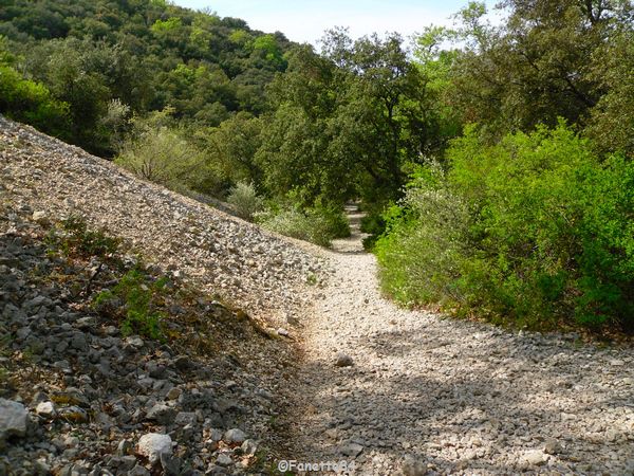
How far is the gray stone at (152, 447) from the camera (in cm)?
325.4
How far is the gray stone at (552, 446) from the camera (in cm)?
388.5
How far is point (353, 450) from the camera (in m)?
4.16
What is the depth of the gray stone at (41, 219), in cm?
609.0
